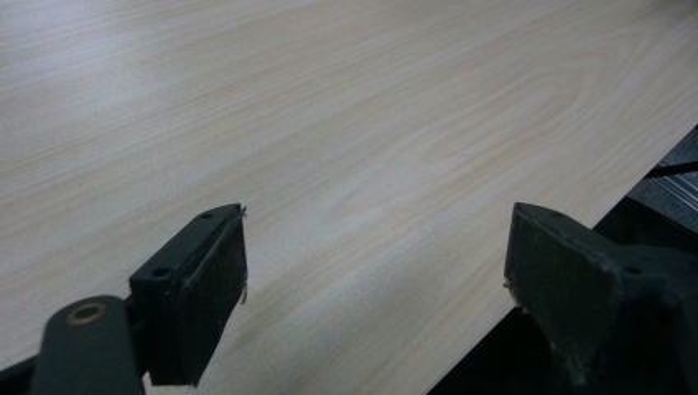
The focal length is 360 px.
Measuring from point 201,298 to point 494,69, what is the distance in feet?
0.634

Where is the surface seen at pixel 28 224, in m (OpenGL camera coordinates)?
(-0.108, -0.010, -0.120)

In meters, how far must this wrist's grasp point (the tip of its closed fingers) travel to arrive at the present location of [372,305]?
0.031

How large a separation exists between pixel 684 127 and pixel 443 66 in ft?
0.435

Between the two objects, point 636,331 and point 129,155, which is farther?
point 129,155

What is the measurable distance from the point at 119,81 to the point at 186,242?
0.130 m

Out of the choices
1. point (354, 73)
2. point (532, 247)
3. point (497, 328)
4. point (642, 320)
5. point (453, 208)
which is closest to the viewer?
point (642, 320)

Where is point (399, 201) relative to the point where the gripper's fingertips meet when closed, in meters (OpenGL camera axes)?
(0.010, 0.005, -0.031)

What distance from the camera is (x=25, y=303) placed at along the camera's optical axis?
10.7cm

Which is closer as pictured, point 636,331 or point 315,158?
point 636,331

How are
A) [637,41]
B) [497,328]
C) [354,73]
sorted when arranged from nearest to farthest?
[497,328]
[354,73]
[637,41]

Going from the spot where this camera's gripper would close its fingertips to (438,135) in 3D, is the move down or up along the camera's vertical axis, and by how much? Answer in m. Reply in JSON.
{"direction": "up", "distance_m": 0.035}

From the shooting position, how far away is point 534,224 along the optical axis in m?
0.084

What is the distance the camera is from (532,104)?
18.6 centimetres

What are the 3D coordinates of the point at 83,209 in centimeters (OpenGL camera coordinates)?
(-9.4, -0.5, -12.5)

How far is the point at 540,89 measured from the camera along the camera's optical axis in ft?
0.633

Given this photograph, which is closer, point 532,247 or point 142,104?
point 532,247

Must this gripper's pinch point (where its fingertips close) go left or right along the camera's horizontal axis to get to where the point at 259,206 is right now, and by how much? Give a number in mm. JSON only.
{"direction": "left", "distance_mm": 44}

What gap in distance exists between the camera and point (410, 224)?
0.454 feet

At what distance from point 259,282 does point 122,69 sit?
0.124 m

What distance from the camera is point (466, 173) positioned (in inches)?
6.13

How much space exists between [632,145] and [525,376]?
137 millimetres

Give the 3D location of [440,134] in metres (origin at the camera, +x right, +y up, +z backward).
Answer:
(0.043, 0.029, -0.166)

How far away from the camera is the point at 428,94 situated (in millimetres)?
180

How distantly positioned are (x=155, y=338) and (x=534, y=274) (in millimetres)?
81

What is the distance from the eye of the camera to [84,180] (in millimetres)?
132

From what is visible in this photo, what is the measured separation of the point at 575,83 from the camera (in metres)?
0.200
